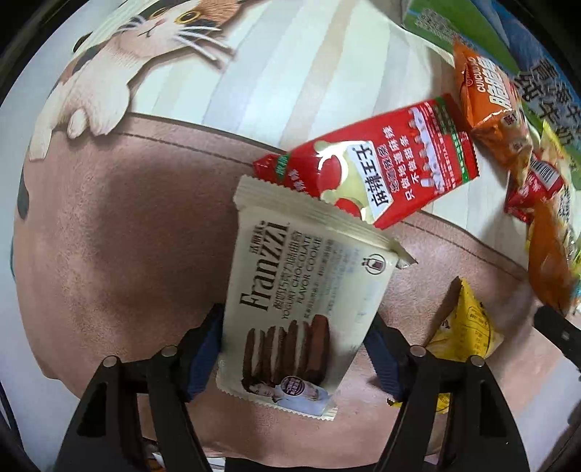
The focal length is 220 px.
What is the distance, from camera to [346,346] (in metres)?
0.119

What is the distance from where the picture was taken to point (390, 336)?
0.107 metres

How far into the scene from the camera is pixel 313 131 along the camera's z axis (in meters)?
0.134

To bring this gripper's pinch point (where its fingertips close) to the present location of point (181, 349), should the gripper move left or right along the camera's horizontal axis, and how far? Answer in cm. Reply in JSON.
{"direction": "left", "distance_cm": 5.4}

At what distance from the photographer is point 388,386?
3.28 inches

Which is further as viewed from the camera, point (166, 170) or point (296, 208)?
point (166, 170)

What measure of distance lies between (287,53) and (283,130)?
2.87 inches

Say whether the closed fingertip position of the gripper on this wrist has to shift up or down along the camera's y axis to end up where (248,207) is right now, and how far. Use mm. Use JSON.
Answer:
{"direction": "up", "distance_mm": 53}

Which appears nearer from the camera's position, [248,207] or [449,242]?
[248,207]

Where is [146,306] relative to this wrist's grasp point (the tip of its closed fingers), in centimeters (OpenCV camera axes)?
(-12.2, 1.7, 2.4)

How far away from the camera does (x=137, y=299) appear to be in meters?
0.153

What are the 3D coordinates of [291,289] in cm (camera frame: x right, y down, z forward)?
(0.0, 2.3, 11.6)

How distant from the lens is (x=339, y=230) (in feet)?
0.353

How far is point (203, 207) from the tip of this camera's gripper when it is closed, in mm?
88

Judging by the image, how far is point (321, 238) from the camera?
0.110 m

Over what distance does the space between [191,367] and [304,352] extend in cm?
6.0

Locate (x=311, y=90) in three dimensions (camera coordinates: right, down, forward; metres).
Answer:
(0.014, -0.110, 0.131)

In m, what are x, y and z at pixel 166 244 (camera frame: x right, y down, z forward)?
(-0.093, -0.001, 0.148)

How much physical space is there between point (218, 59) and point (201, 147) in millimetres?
78

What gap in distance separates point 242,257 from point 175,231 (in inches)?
2.77

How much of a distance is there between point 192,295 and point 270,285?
77 millimetres

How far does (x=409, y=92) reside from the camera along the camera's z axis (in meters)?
0.133

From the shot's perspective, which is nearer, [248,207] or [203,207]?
[248,207]

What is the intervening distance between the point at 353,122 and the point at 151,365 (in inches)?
7.23

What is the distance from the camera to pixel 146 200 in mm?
142
